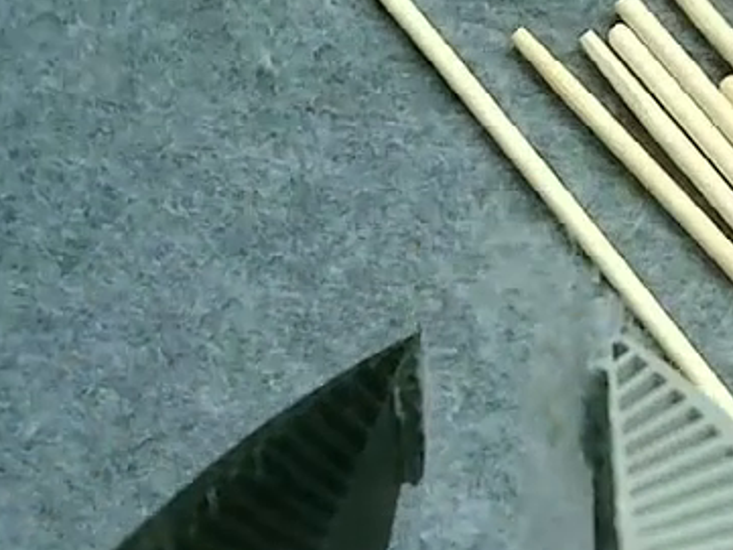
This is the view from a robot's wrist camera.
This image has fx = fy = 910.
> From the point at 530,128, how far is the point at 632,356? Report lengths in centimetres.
about 10.1 centimetres
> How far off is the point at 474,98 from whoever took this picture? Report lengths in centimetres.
about 21.4 centimetres
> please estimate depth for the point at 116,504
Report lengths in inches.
about 9.8 inches
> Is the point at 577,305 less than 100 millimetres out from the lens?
no
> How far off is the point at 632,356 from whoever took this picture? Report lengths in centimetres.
about 12.4 centimetres
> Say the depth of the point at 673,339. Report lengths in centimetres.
about 21.0 centimetres
